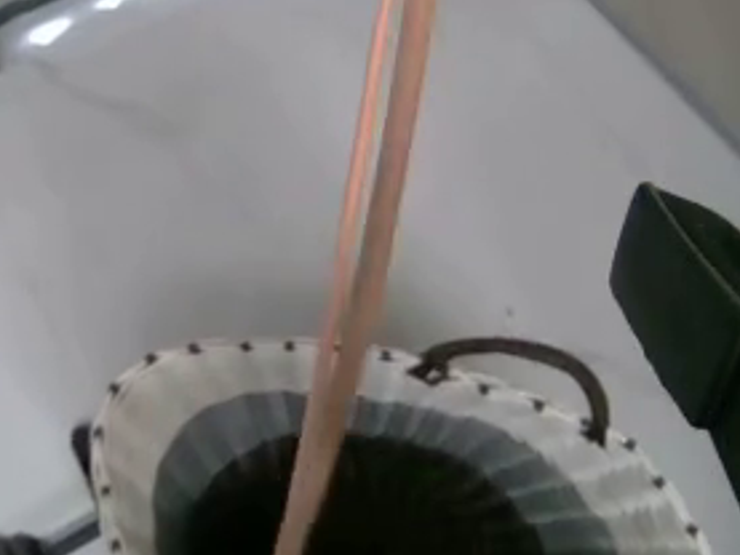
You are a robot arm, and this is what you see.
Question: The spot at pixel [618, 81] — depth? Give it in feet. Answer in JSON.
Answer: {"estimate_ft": 4.2}

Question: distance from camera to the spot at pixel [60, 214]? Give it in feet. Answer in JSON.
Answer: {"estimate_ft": 3.7}

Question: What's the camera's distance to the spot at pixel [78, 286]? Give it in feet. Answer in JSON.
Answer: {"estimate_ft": 3.6}

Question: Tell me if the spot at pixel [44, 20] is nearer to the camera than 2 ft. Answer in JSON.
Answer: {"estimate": false}

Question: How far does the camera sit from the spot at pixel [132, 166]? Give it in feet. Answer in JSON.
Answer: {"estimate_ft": 3.8}

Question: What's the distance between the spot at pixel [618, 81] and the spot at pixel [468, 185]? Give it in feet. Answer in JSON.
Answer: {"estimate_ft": 0.9}

